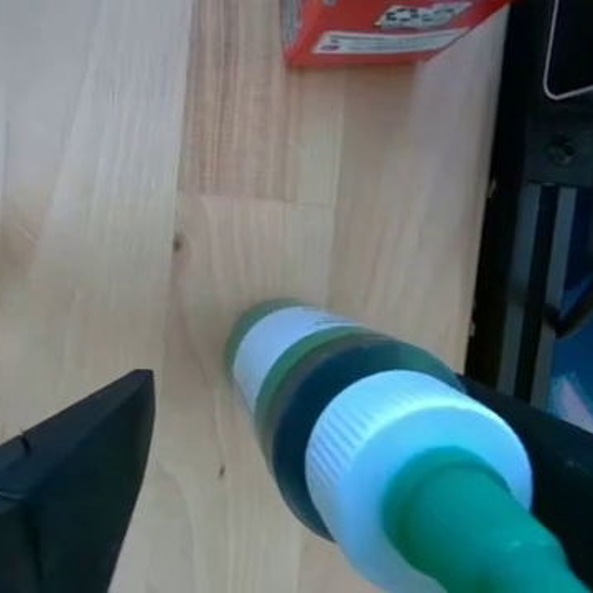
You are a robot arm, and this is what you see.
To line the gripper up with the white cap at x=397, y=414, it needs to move 1.0 centimetres to the right.
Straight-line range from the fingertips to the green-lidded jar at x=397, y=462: 4.3 centimetres.
